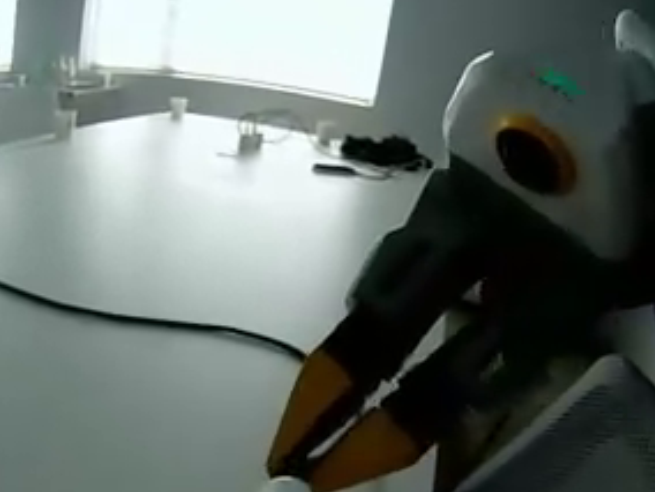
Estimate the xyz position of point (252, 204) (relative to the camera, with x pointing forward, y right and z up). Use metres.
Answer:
(0.921, -0.141, 0.080)

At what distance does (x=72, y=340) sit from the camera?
0.41 metres

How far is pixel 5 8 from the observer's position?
2709 millimetres

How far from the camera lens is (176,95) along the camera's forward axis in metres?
2.63

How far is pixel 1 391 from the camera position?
32.5 centimetres

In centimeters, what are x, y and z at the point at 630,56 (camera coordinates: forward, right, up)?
(12.2, 9.4, 6.2)

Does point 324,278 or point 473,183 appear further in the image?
point 324,278

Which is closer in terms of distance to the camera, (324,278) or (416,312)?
(416,312)

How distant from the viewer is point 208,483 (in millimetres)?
298

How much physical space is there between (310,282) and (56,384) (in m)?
0.36

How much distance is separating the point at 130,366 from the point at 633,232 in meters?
0.40

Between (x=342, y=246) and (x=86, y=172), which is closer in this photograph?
(x=342, y=246)

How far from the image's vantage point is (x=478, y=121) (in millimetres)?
146

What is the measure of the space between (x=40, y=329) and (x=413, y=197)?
3.287ft

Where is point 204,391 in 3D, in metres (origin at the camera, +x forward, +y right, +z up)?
(0.390, -0.104, -0.122)

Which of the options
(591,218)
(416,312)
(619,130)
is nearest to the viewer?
(619,130)

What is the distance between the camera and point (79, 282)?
1.701ft

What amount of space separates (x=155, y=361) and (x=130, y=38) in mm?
2830

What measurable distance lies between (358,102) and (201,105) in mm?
878

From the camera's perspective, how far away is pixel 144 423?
33.7cm

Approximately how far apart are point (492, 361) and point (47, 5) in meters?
3.58

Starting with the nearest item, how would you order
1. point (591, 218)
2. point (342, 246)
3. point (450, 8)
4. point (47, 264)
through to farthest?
point (591, 218) → point (47, 264) → point (342, 246) → point (450, 8)

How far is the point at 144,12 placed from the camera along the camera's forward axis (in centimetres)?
257.6
